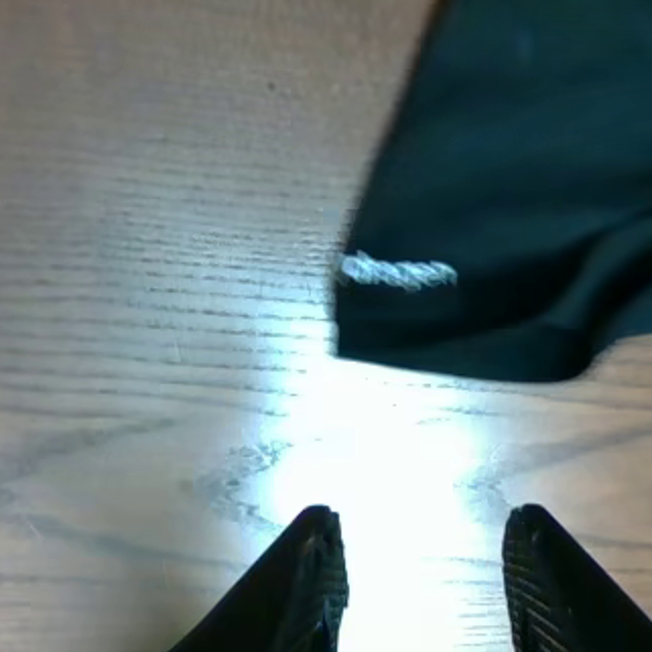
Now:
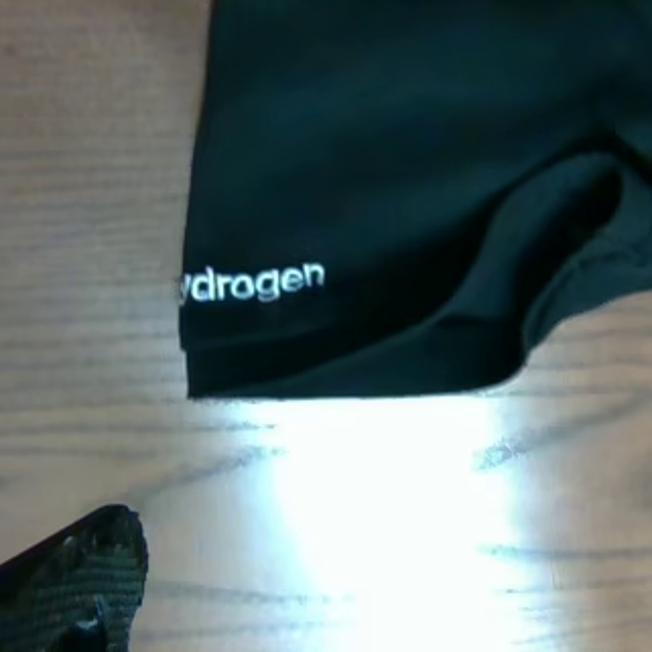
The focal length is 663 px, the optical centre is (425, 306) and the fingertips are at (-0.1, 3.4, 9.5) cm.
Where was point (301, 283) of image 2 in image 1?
[439, 282]
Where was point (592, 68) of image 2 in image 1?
out of view
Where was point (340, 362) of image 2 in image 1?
[453, 344]
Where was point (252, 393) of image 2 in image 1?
[382, 359]
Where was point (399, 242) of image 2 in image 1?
[515, 259]
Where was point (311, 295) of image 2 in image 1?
[445, 291]
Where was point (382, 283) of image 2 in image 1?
[496, 288]
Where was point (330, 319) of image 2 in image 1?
[452, 310]
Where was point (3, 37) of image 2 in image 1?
[268, 76]
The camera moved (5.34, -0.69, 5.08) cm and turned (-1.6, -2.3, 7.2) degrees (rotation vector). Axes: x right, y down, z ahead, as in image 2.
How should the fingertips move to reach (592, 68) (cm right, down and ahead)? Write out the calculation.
In image 1: out of view, so can't triangulate
Estimated depth: about 18.8 cm
Right of the camera = (x - centre x) * depth / focal length = (592 - 425) * 18.8 / 663 = 4.7 cm
Down from the camera = (y - centre y) * depth / focal length = (68 - 306) * 18.8 / 663 = -6.7 cm
From the fingertips = (right, down, depth) - fingertips = (4.7, -6.7, 18.8) - (-0.1, 3.4, 9.5) = (4.8, -10.1, 9.3) cm
If I closed now, would that point be between the fingertips? no
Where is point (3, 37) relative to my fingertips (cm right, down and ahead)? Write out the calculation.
In image 1: (268, 76)
Lens distortion: small
Corrected for the turn = (268, 76) rotated by (1.6, 2.3, -7.2) degrees = (266, 77)
Parallax in x = 266 - 3 = 263 px
Pixels from centre = 266 - 425 = -159 px
Depth = (focal length * move right - pixels from centre * move ahead) / parallax = (663 * 5.34 - (-159) * 5.08) / 263 = (3540.42 - (-807.72)) / 263 = 4348.14 / 263 = 16.5 cm
Right of the camera: about -10.7 cm
Down from the camera: about -6.8 cm
From the fingertips = (right, down, depth) - fingertips = (-10.7, -6.8, 16.5) - (-0.1, 3.4, 9.5) = (-10.6, -10.2, 7.0) cm
If I closed now, would that point be between the fingertips? no
